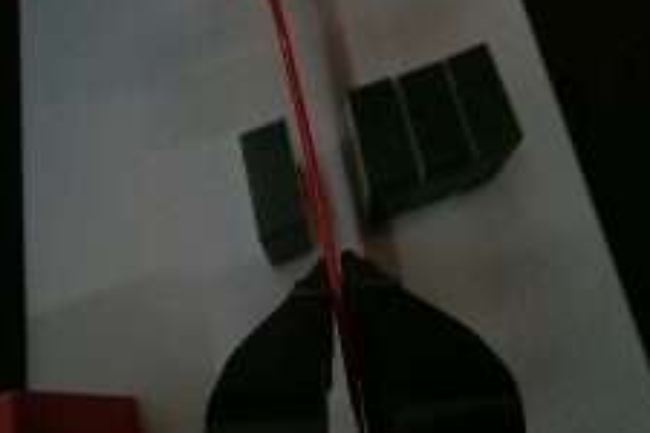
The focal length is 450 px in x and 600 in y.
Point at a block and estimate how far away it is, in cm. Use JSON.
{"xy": [278, 200], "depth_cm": 17.7}
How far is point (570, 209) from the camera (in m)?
0.20
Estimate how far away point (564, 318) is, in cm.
19.0
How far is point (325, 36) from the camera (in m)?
0.24
